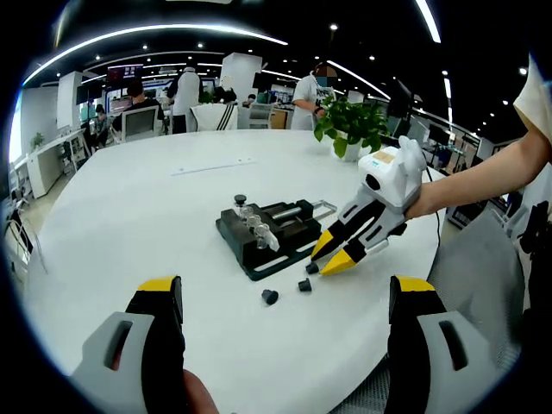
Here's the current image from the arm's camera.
(1) How far is the spot at 254,123 from me, looking through this camera?
Solution: Somewhere near 274.5cm.
(2) What's the camera depth reading for the spot at 272,260?
Solution: I'd say 25.4cm.
(3) Work out how far the spot at 337,184 is from the camera's viewpoint.
Solution: 54.4cm, roughly.
